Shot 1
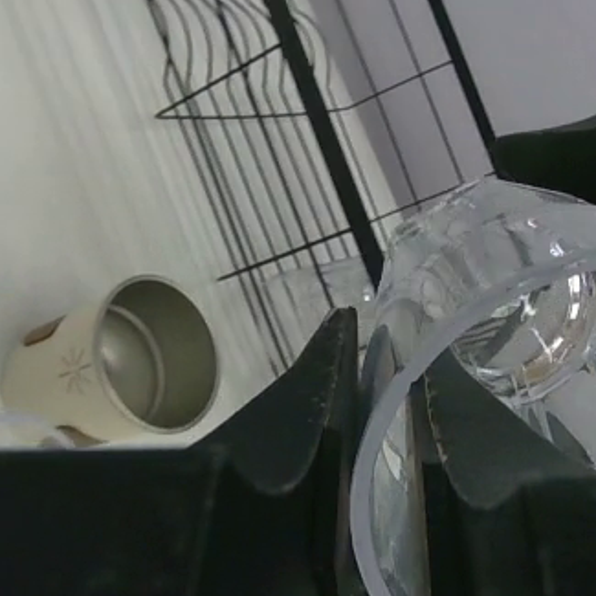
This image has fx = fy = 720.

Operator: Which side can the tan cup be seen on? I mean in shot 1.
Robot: left
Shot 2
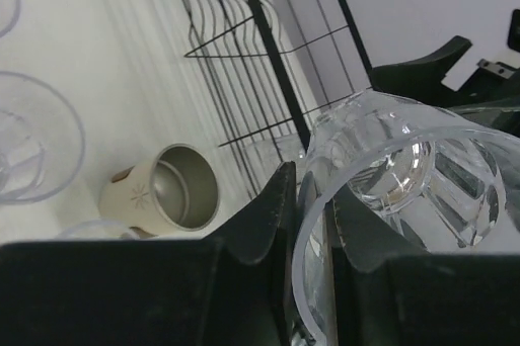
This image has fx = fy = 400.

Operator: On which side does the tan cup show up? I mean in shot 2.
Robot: left
